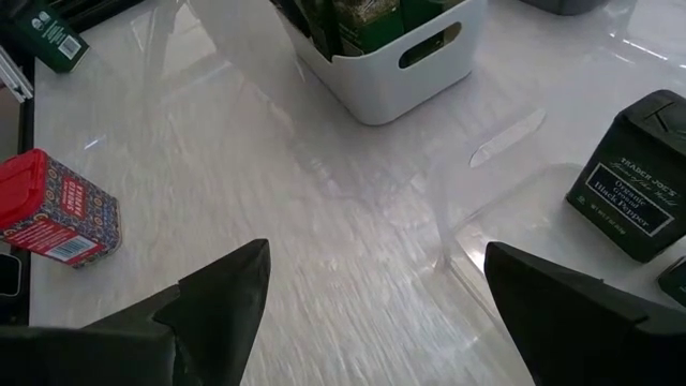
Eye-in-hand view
Q1. After spinning the image half a turn, is the red lid on the left-hand side?
A1. No

Q2. Should the camera pan left to bring the red lid to the centre of the shot?
A2. Yes

